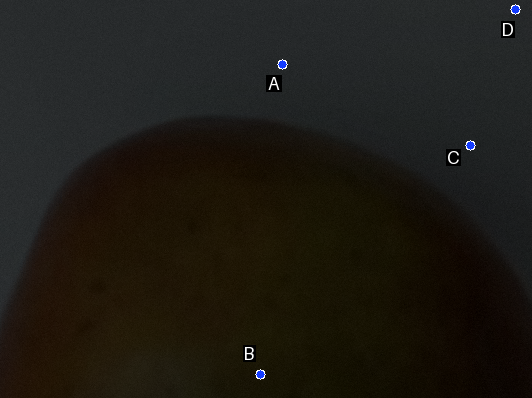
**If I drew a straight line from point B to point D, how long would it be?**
11.2 cm.

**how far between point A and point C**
3.8 cm.

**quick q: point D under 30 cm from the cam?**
Yes.

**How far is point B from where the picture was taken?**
8.9 cm.

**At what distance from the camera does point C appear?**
17.3 cm.

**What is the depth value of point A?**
17.6 cm.

